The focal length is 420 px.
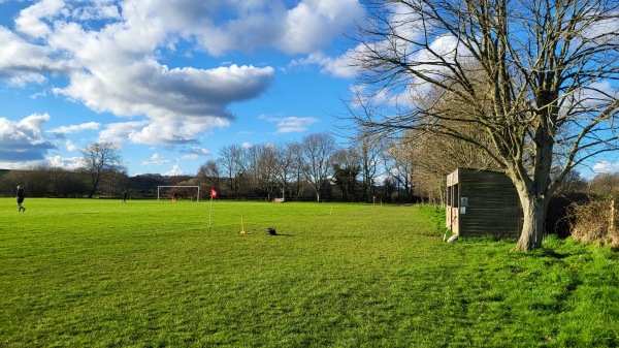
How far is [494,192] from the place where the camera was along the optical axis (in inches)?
636

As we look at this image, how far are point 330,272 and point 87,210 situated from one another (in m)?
31.1

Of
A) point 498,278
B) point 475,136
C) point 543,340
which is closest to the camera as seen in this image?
point 543,340

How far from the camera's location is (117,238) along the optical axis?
15641 mm

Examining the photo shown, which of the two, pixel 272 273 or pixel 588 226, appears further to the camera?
pixel 588 226

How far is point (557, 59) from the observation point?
10219mm

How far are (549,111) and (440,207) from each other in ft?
105

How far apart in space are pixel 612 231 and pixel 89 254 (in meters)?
13.6

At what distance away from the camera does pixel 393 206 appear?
220 feet

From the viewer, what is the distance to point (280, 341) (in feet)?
16.9

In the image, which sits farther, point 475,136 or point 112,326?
point 475,136

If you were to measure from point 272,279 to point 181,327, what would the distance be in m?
3.17

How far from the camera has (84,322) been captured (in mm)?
5762

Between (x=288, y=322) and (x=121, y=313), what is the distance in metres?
2.49

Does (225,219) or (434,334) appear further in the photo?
(225,219)

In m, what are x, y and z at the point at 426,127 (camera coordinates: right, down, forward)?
(2.82, -1.12, 10.23)

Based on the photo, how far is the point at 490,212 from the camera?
16.2 metres

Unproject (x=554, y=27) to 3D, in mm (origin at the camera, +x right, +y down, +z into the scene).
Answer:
(5429, -3246, 9398)

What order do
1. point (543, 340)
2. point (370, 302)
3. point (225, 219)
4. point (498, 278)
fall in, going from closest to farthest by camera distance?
point (543, 340), point (370, 302), point (498, 278), point (225, 219)

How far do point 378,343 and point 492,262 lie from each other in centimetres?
604

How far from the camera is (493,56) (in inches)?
414

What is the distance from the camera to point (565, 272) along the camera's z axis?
7.95m

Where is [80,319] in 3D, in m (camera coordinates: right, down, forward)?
(-3.18, 2.02, 5.90)
